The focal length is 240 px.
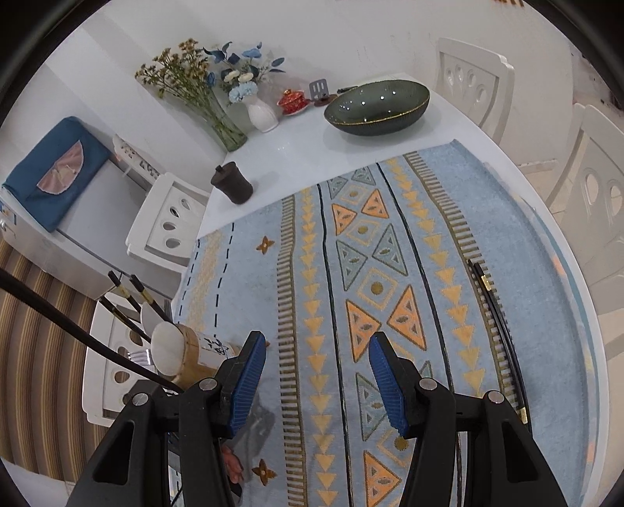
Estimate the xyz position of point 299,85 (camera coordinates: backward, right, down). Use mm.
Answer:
(-691, -50, -721)

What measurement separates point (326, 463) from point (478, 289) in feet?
0.942

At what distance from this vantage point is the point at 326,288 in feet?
1.145

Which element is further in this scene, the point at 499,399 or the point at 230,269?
the point at 230,269

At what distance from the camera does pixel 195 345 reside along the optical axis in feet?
0.864

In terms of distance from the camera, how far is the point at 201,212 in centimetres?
76.2

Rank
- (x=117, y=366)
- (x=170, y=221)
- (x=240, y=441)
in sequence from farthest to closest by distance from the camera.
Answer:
(x=170, y=221) > (x=117, y=366) > (x=240, y=441)

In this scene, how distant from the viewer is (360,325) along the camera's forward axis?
0.991 ft

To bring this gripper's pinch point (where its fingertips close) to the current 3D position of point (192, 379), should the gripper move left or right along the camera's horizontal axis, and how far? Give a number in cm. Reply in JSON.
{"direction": "left", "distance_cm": 14.9}

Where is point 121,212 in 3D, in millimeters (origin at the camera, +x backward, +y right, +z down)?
(-847, -922, -309)

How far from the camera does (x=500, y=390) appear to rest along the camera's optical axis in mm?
183

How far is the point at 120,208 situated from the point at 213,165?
0.558m

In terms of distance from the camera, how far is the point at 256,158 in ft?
2.265

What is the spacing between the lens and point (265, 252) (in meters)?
0.453

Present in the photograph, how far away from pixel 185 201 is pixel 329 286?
26.09 inches

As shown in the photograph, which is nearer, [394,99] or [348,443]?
[348,443]

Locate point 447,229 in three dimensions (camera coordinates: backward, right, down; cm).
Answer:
(-30.0, 19.1, -6.7)

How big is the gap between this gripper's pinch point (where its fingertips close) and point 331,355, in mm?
185

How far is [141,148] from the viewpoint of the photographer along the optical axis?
2.165 ft

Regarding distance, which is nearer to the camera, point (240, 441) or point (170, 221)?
point (240, 441)

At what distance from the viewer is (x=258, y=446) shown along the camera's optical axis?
0.909ft

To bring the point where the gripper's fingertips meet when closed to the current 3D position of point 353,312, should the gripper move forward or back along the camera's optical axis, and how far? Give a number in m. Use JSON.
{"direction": "forward", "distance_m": 0.186}

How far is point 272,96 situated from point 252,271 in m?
0.740

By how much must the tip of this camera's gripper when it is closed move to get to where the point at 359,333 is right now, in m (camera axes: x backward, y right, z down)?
(-0.169, 0.058, 0.037)

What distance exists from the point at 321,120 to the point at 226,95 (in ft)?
1.307

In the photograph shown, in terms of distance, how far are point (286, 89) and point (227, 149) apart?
1.109 ft

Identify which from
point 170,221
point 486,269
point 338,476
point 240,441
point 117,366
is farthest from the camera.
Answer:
point 170,221
